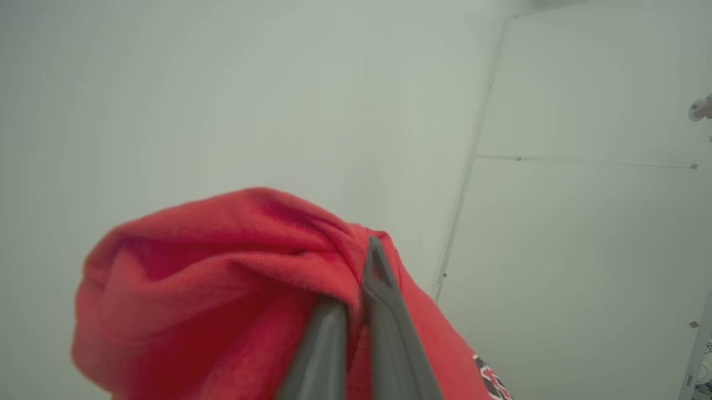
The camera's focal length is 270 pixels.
In terms of distance to the camera, which is greater: pixel (49, 350) or pixel (653, 169)?

Pixel (653, 169).

Is pixel (652, 26) nearer to the camera than pixel (48, 129), or the other way round?

Pixel (48, 129).

How far is pixel (49, 350) to pixel (653, 169)?

53 inches.

